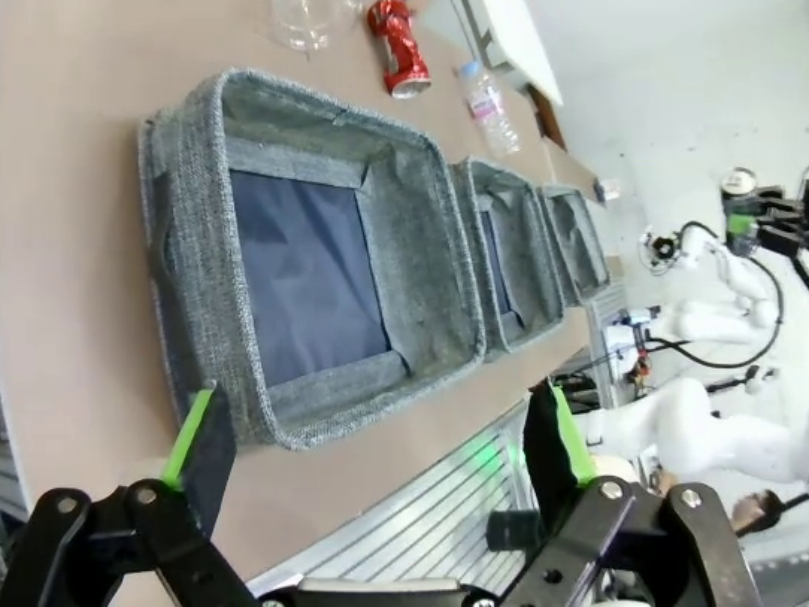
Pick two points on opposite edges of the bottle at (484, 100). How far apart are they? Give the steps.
Real size ≈ 16.3 cm
Endpoints: (470, 63), (505, 152)
Size in the image = √((505 − 470)² + (152 − 63)²) = 96 px
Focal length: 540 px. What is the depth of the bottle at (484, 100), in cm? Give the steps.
Depth = focal length × real size / size in the image = 540 × 16.3 / 96 = 91.7 cm
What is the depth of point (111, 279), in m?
0.30
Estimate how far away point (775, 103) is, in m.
2.86
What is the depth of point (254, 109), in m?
0.36
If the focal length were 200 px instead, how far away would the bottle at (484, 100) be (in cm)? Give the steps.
Depth = focal length × real size / size in the image = 200 × 16.3 / 96 = 34.0 cm
